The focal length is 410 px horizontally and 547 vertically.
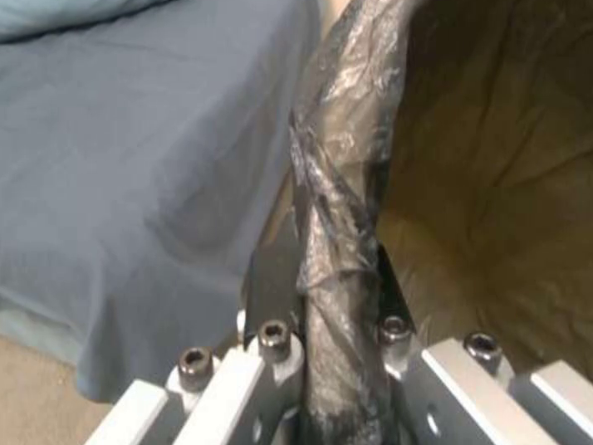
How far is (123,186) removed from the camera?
48.6 cm

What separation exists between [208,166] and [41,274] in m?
0.227

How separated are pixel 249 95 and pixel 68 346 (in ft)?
1.492

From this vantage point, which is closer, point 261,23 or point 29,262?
point 29,262

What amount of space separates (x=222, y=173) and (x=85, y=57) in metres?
0.404

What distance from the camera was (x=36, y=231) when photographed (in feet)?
1.494

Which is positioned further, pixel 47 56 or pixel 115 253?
pixel 47 56

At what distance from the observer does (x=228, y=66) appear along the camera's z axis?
65.3 centimetres

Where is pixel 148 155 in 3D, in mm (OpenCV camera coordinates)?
(-196, -66, 521)

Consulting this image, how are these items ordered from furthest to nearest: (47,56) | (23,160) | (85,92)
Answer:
(47,56)
(85,92)
(23,160)

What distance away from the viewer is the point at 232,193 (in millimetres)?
607

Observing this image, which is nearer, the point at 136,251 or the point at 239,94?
the point at 136,251

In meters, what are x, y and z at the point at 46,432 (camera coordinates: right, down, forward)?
(-0.433, 0.274, 0.671)

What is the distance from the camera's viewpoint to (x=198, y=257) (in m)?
0.529

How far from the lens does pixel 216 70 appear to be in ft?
2.130

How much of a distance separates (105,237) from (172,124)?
17.2 cm

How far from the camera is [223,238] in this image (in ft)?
1.927

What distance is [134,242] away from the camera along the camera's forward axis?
1.470 ft

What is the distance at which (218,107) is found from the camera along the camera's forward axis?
0.592 m

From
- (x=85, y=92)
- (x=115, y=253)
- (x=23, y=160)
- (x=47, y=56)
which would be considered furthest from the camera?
(x=47, y=56)

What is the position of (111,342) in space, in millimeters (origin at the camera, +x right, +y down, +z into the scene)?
(-208, 101, 442)

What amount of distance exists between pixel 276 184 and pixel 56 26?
0.595m

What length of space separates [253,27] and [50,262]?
1.524 feet
